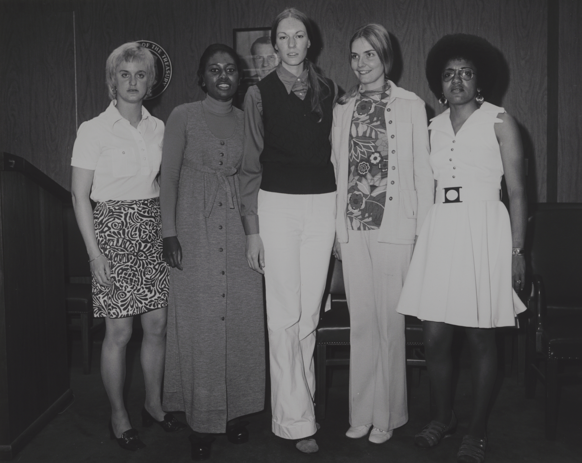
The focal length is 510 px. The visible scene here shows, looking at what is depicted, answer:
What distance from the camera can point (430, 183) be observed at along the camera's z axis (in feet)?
7.07

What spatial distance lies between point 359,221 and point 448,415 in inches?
37.9

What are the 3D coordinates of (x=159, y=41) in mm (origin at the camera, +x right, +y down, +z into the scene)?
(-1005, -1455, 3906)

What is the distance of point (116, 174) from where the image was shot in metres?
2.18

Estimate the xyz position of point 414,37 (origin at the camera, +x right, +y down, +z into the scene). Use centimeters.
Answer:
(90, -141, 371)

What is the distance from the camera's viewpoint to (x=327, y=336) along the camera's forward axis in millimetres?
2533

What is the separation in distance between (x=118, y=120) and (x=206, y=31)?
194 cm

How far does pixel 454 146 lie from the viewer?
6.90 ft

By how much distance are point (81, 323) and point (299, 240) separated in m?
1.95

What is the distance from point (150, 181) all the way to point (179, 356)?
787mm

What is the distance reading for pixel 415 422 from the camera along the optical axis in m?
2.54

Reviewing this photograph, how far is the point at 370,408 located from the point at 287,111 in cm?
136

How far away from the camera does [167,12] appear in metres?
3.89

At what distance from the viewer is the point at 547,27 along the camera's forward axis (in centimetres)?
359

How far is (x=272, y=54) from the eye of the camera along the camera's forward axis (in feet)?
12.4

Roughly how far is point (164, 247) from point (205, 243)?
0.17m

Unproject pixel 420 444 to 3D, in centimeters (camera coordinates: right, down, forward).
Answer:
(56, 92, 221)

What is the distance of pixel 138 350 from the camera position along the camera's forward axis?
12.6 ft
